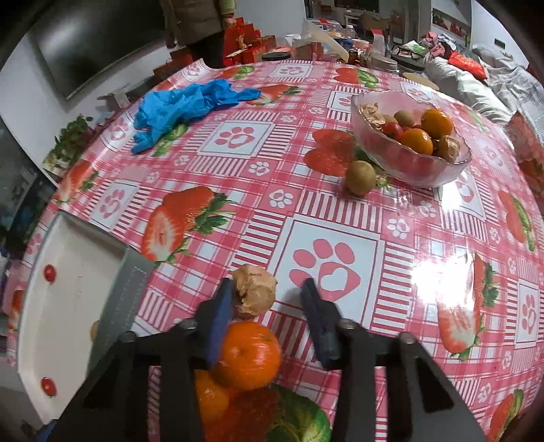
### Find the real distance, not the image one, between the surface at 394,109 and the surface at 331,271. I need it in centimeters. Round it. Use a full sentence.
The vector from the surface at 394,109 to the surface at 331,271 has a length of 19 centimeters.

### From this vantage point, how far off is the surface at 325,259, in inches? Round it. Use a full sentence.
The surface at 325,259 lies at roughly 5 inches from the camera.

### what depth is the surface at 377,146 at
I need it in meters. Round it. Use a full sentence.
The depth of the surface at 377,146 is 0.14 meters.

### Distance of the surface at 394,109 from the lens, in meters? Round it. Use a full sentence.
The surface at 394,109 sits 0.17 meters from the camera.

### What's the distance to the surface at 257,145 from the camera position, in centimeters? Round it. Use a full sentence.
In this image, the depth of the surface at 257,145 is roughly 21 centimeters.

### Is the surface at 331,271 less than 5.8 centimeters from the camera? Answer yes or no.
No

